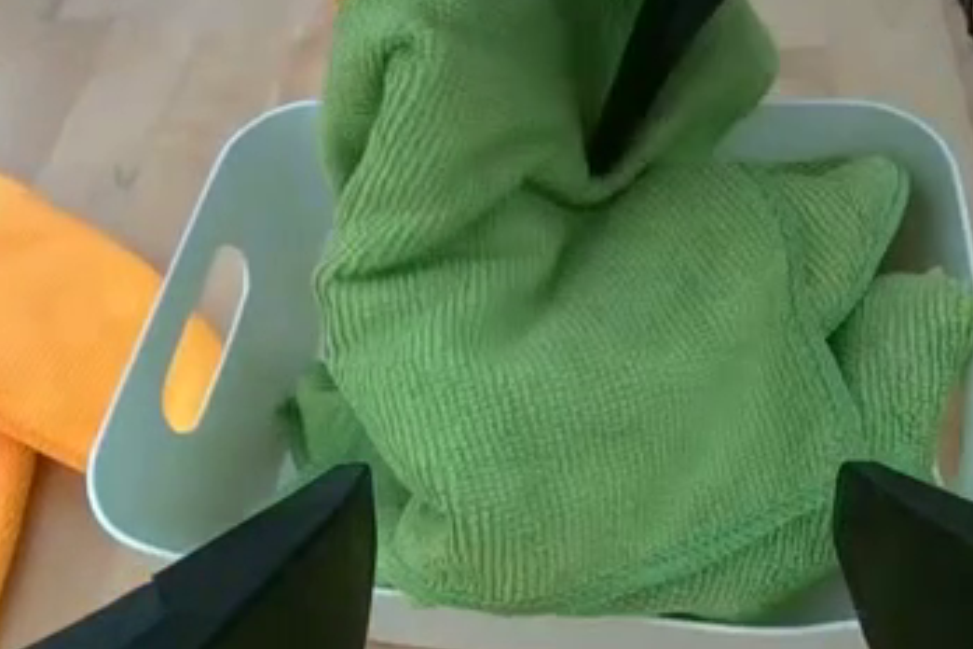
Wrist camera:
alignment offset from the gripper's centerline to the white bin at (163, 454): 10.3cm to the left; 4.8cm down
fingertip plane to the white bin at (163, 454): 11.7cm
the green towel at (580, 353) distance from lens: 19.2cm
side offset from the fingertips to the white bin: 10.3cm to the left
